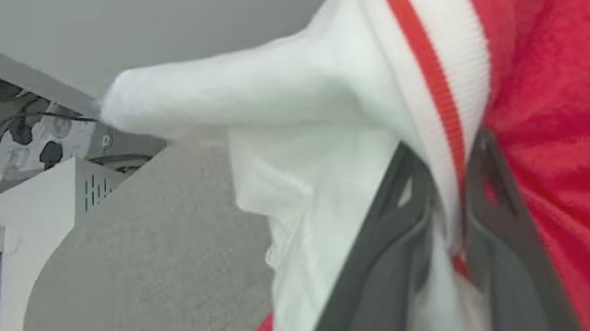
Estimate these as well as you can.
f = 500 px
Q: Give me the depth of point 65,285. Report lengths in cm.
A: 41.3 centimetres
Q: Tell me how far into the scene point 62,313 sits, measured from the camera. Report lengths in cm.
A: 40.3 centimetres
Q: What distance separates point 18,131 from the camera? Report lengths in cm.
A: 103.4 centimetres
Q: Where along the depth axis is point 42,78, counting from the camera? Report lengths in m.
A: 0.583 metres
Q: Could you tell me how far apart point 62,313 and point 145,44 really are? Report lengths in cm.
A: 29.5 centimetres
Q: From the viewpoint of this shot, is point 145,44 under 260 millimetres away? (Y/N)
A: N
